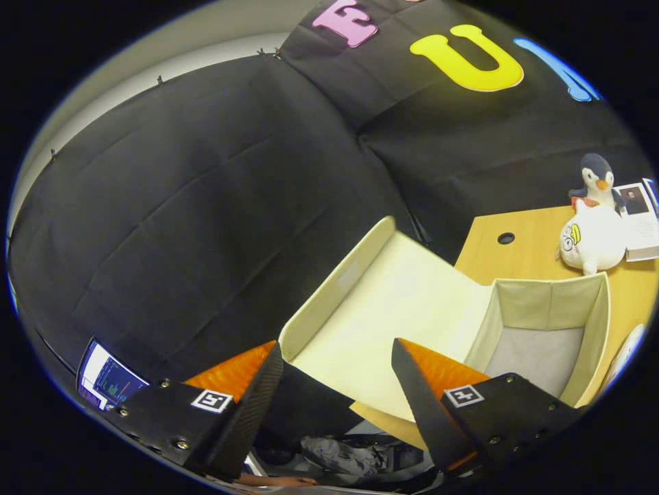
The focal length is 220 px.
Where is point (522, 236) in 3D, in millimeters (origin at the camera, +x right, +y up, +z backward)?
(564, 46, -483)

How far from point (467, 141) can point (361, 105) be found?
1.531ft

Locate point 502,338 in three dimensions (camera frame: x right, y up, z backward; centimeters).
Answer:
(34.6, -20.6, -31.7)

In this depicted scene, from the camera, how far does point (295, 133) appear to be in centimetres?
70.5

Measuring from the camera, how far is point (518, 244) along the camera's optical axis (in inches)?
18.58

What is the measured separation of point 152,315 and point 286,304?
40.9 centimetres

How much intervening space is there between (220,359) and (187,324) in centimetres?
15.5

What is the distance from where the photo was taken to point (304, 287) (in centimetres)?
68.9

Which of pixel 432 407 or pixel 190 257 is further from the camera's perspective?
pixel 190 257

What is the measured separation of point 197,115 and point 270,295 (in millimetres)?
720

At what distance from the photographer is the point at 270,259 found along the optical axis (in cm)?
64.2

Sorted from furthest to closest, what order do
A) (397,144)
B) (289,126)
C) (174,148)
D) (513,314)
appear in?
(397,144), (289,126), (174,148), (513,314)

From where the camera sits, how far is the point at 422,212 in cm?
98.0

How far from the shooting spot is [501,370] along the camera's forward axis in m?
0.258

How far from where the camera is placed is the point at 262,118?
64.4 centimetres

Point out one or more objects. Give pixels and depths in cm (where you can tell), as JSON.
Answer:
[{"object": "booklet", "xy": [640, 221]}, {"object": "wooden table", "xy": [528, 257], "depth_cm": 41.3}, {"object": "cream fabric storage box", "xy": [545, 302]}, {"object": "penguin plush", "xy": [597, 178]}, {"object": "small screen", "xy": [107, 378]}, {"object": "white plush toy", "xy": [591, 239]}]

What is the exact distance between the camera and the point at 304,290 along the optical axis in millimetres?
688

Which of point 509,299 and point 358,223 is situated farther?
point 358,223
